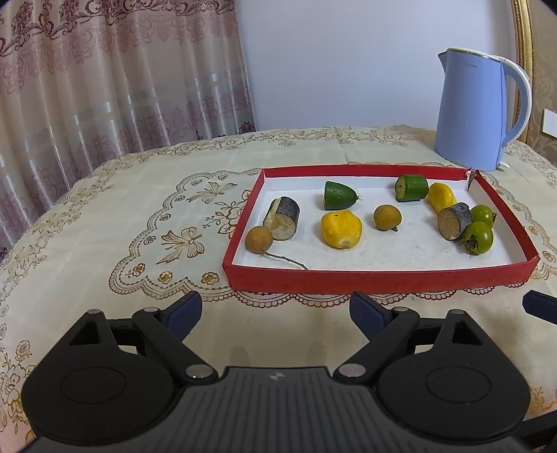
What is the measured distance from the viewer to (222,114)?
119.4 centimetres

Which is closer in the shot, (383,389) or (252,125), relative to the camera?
(383,389)

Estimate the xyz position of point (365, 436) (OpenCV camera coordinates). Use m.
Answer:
(0.017, 0.038, 0.036)

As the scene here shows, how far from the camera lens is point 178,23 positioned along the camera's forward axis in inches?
30.79

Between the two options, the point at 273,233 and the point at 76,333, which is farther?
the point at 273,233

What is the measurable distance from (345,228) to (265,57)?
1.199m

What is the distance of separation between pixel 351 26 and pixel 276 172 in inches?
39.47

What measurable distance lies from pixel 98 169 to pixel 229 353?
704 mm

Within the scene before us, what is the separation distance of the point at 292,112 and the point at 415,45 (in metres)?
0.698

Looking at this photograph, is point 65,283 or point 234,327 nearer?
point 234,327

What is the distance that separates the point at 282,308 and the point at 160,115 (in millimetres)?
954

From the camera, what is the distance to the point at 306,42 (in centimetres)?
96.4

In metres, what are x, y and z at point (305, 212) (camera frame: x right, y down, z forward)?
(0.034, -0.023, 0.314)

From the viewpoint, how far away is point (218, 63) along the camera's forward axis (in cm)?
105.6

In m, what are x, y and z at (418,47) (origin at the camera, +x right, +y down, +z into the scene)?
(0.608, -0.787, 0.785)

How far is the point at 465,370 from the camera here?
0.156 ft

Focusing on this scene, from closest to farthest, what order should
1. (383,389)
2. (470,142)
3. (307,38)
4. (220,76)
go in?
(383,389) → (470,142) → (307,38) → (220,76)

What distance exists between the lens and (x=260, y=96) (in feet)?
4.027

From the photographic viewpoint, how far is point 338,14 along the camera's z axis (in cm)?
82.3

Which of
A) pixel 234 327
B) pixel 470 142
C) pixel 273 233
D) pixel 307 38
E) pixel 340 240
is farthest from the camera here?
pixel 307 38

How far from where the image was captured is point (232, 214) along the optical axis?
1.100 feet

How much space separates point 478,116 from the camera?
1.089 feet

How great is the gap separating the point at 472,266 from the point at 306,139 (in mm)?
422
